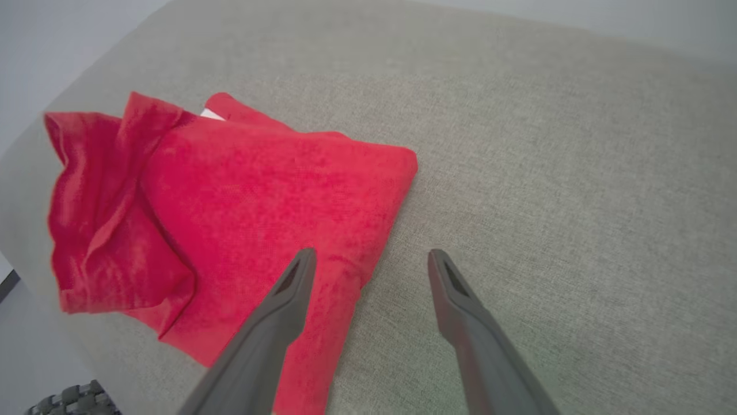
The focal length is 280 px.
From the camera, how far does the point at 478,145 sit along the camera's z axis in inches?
7.93

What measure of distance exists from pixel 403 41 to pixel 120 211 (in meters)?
0.268

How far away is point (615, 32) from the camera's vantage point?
0.848 ft

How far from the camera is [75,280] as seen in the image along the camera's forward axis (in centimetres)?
14.5

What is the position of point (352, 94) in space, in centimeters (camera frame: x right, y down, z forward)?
(-1.3, -9.8, 24.9)

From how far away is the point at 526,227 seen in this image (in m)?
0.170

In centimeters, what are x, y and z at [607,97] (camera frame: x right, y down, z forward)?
(17.9, -8.1, 20.7)

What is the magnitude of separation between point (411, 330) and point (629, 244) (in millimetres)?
132

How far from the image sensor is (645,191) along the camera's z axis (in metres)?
0.168

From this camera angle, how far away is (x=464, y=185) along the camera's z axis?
0.189 metres

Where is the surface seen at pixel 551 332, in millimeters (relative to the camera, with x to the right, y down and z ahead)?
(96, 66, 146)

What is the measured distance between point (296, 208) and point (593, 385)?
0.591 feet

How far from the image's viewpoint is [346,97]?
0.249 metres

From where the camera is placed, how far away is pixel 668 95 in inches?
7.96

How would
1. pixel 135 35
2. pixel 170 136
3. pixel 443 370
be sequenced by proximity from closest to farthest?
pixel 443 370 < pixel 170 136 < pixel 135 35

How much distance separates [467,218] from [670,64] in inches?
8.72

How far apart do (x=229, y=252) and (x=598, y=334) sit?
0.208m

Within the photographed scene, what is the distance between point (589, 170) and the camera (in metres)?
0.180

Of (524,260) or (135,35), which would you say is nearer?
(524,260)

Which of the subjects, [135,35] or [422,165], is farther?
[135,35]

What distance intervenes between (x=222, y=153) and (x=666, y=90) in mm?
327

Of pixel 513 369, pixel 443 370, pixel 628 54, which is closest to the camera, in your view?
pixel 513 369

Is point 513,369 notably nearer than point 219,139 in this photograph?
Yes
